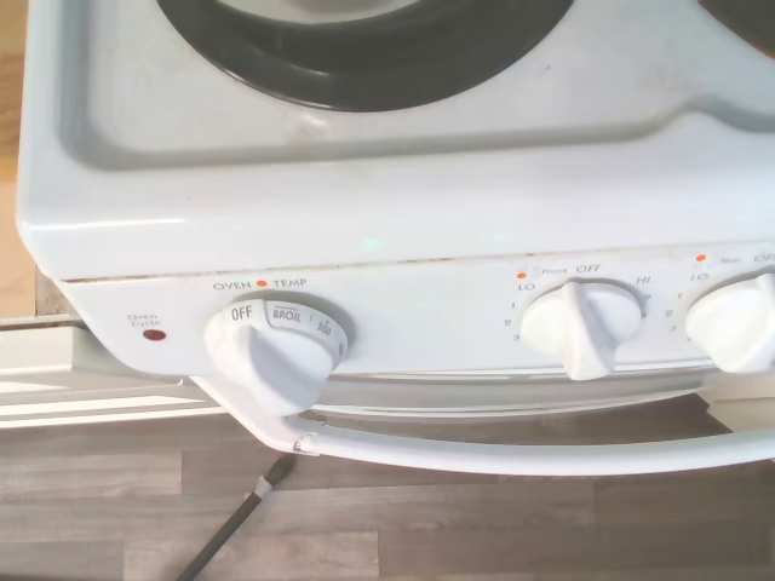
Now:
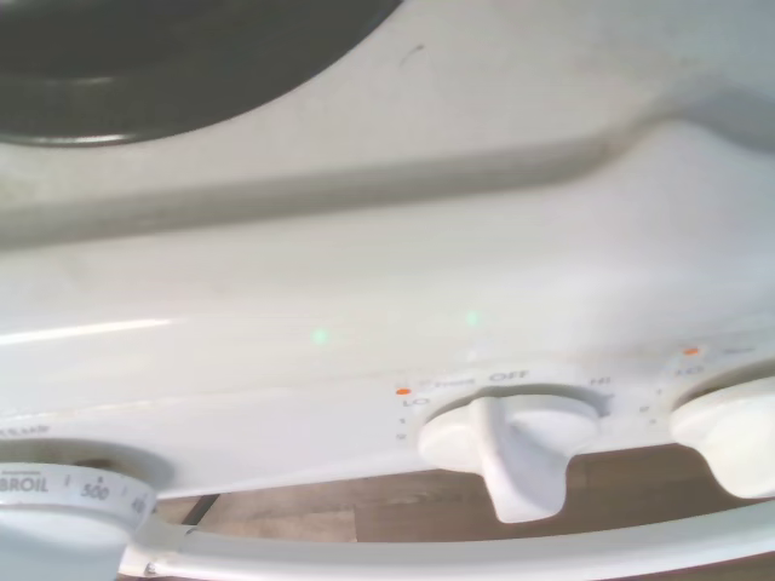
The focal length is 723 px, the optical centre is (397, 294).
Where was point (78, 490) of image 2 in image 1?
[315, 325]
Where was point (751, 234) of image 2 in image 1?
[737, 175]
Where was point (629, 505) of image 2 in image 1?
[635, 543]
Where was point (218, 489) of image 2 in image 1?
[371, 366]
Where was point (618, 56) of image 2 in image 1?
[663, 78]
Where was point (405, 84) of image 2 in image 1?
[541, 86]
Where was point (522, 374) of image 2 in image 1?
[596, 268]
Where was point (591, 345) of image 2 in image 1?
[642, 244]
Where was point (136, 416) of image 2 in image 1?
[359, 278]
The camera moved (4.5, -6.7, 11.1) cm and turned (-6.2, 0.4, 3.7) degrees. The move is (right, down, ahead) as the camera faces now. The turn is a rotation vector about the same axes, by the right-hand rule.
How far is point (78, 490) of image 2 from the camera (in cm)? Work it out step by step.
In image 1: (315, 325)
Lens distortion: small
With the camera's turn undone = (315, 325) rotated by (6.2, -0.4, -3.7) degrees = (309, 252)
Disparity in y = 252 − 490 = -238 px
Pixels from centre = 252 − 294 = -42 px
Depth = (focal length × move down − pixels from centre × move ahead) / disparity = (723 × (-6.7) − (-42) × 11.1) / (-238) = (-4844.1 − (-466.2)) / (-238) = -4377.9 / (-238) = 18.4 cm
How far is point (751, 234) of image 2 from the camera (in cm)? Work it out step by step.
In image 1: (737, 175)
Lens distortion: small
With the camera's turn undone = (737, 175) rotated by (6.2, -0.4, -3.7) degrees = (728, 71)
Disparity in y = 71 − 234 = -163 px
Pixels from centre = 71 − 294 = -223 px
Depth = (focal length × move down − pixels from centre × move ahead) / disparity = (723 × (-6.7) − (-223) × 11.1) / (-163) = (-4844.1 − (-2475.3)) / (-163) = -2368.8 / (-163) = 14.5 cm
